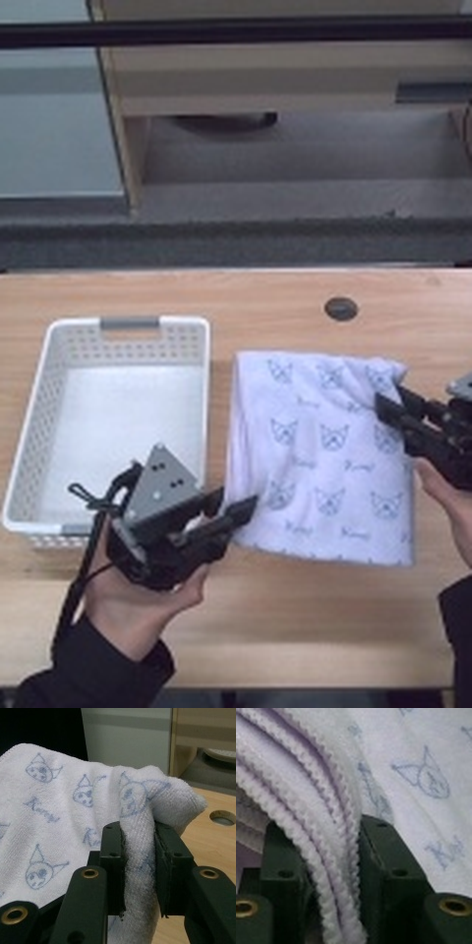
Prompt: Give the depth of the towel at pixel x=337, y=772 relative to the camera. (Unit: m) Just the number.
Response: 0.097

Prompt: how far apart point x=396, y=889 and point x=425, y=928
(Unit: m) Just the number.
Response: 0.010

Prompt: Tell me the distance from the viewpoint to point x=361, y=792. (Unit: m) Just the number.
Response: 0.117

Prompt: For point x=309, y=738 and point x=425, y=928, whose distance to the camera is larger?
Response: point x=309, y=738

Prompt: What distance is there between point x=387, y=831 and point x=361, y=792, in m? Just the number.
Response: 0.022

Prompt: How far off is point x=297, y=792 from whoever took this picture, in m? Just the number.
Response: 0.090

